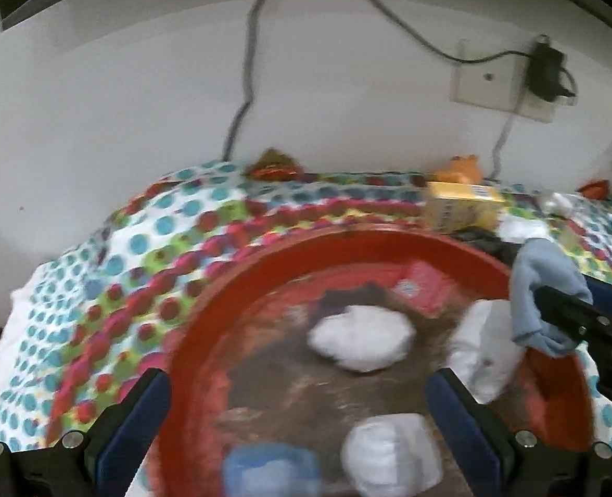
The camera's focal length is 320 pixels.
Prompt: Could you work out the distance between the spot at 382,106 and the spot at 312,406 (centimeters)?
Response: It's about 34.2 cm.

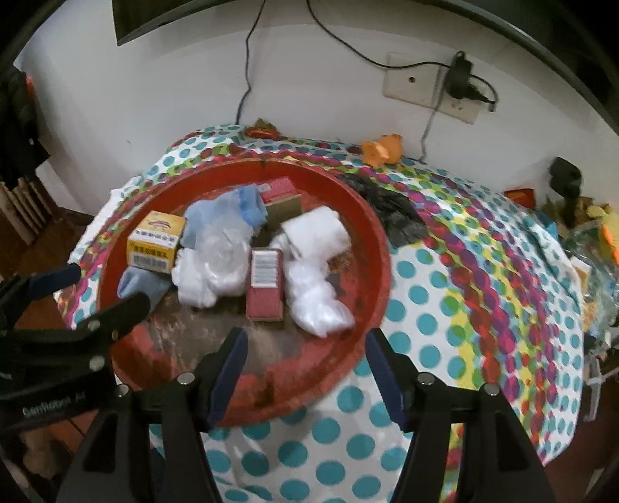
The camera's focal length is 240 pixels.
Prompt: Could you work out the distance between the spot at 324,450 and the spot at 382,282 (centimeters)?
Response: It's about 15.4 cm.

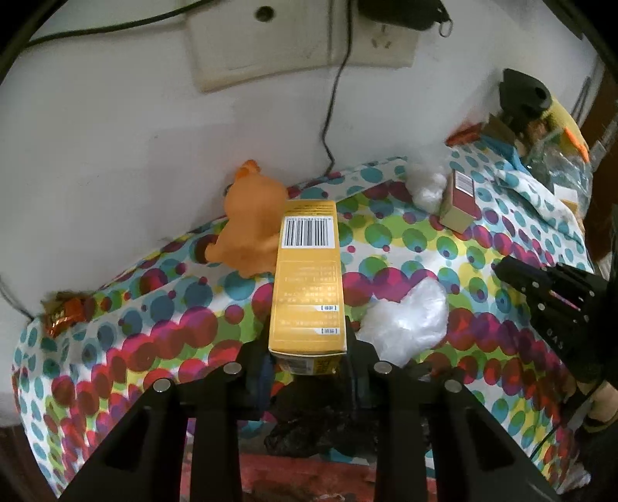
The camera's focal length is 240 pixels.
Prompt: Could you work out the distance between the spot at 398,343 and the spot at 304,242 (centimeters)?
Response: It's about 7.4 cm.

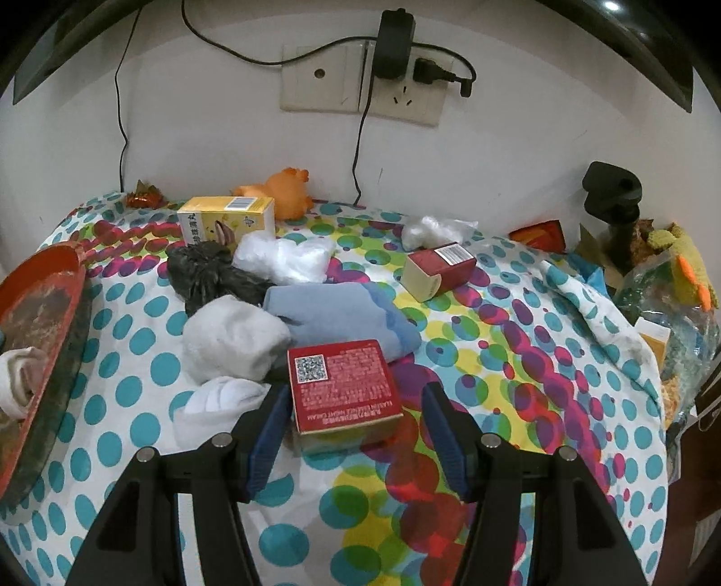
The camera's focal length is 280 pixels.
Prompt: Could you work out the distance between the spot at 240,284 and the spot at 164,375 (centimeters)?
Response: It's about 8.2 cm.

